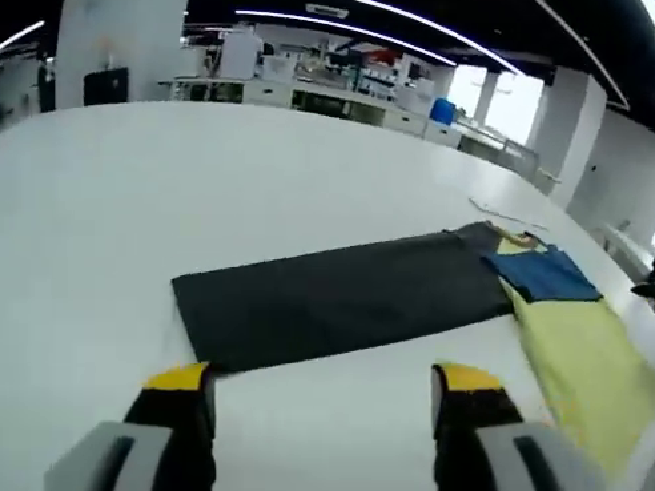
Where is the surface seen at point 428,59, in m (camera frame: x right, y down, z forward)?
(2.695, -4.939, 5.902)

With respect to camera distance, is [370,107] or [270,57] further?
[370,107]

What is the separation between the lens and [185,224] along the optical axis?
260mm

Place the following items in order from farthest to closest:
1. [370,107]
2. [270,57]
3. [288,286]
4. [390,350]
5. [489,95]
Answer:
[489,95] → [370,107] → [270,57] → [288,286] → [390,350]

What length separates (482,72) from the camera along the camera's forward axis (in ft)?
17.00

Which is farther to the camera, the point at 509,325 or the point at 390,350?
the point at 509,325

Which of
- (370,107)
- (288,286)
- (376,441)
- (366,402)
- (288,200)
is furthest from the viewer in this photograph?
(370,107)

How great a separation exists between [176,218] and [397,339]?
24.3 centimetres

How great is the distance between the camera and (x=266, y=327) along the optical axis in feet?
0.60

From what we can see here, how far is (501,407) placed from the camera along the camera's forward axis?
0.220 ft

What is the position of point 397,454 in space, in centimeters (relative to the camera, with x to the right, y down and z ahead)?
(4.2, 12.1, 12.6)

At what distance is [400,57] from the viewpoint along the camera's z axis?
563.9cm

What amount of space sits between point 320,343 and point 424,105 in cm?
265.7

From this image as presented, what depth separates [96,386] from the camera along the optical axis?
10.9cm

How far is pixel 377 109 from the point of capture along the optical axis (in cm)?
233.9

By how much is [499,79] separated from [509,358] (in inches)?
290.22

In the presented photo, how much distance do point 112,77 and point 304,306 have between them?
2.34 m

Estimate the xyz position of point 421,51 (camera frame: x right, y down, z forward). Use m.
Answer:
(2.430, -4.962, 5.623)

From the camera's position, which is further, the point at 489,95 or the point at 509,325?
the point at 489,95

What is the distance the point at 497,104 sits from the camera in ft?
16.51

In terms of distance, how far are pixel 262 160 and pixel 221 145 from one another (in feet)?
0.34

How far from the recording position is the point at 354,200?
386 millimetres

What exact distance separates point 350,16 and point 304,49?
140.4 centimetres
